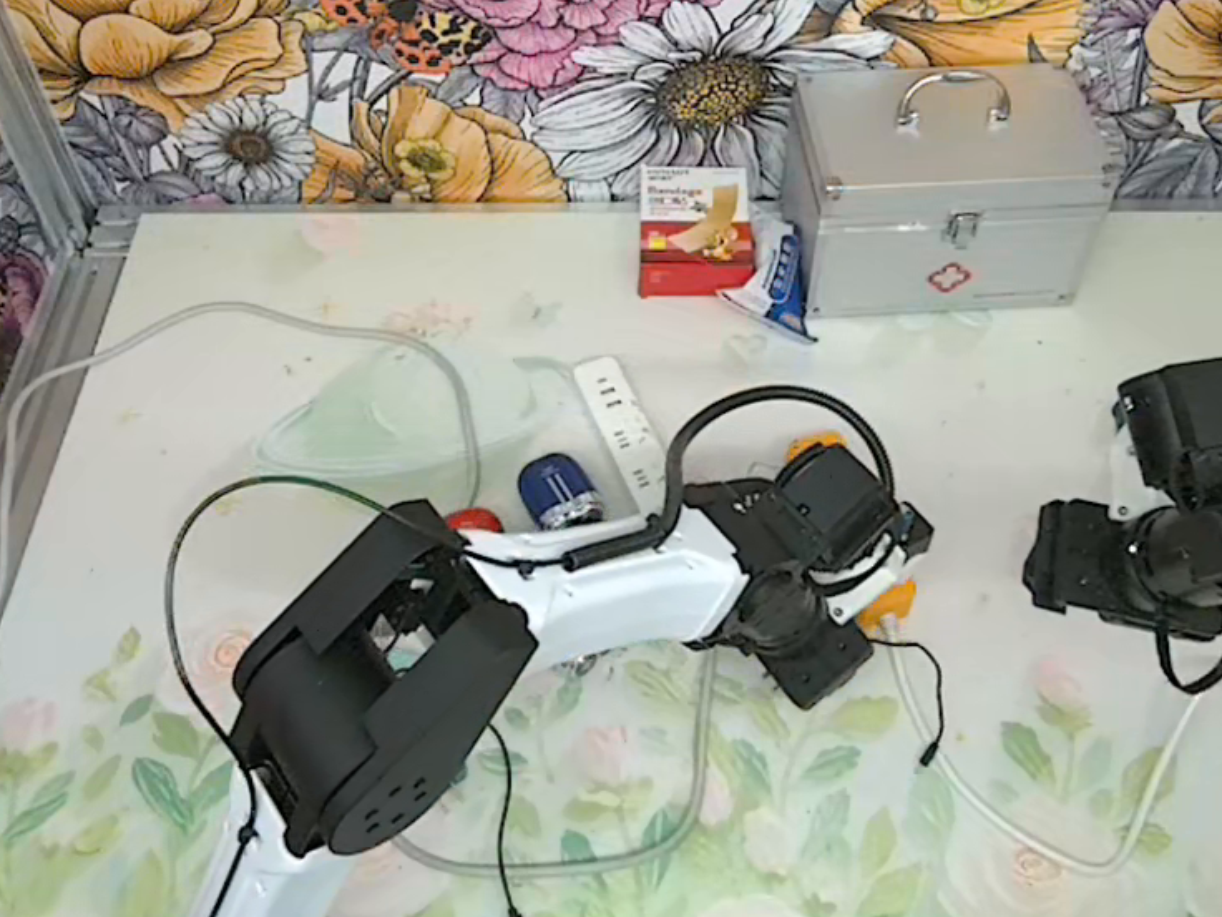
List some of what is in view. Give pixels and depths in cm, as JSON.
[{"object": "silver metal case", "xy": [970, 183], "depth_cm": 104.9}]
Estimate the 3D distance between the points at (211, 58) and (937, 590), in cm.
77.7
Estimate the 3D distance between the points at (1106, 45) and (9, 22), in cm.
97.2
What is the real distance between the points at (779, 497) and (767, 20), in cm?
50.9
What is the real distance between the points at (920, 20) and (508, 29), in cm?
36.4
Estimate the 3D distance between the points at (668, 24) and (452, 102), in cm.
21.8
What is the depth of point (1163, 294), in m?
1.180
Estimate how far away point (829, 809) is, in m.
0.873
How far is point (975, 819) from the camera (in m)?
0.860
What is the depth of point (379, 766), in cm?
51.7
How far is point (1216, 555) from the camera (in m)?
0.606
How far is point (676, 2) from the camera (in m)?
1.095
